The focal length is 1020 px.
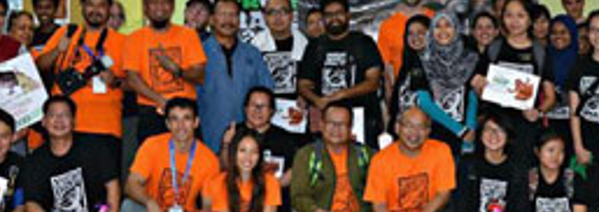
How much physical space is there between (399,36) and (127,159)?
1921 millimetres

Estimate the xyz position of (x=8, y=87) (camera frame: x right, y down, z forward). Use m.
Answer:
(-1.68, -0.11, 5.89)

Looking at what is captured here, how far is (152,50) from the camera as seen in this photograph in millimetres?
6111

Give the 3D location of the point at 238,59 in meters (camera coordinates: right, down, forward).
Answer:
(-0.37, -0.28, 6.17)

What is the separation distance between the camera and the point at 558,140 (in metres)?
5.47

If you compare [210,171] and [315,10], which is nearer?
[210,171]

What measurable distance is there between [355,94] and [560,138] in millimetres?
1287

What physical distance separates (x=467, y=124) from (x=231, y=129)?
140cm

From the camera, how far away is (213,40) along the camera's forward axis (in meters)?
6.27

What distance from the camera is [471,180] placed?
5.69 meters

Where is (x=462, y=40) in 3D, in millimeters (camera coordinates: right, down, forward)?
(980, -391, 6128)

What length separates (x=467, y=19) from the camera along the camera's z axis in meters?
8.25

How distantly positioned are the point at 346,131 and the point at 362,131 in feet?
2.22

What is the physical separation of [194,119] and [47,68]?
112 centimetres

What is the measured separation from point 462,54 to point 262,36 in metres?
1.38

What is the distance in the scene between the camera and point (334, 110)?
574 centimetres

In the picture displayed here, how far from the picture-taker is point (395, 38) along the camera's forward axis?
6.66 meters

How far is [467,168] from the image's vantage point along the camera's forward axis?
5800 mm

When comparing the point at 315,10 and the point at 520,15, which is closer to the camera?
the point at 520,15

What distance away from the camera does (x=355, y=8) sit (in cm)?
844
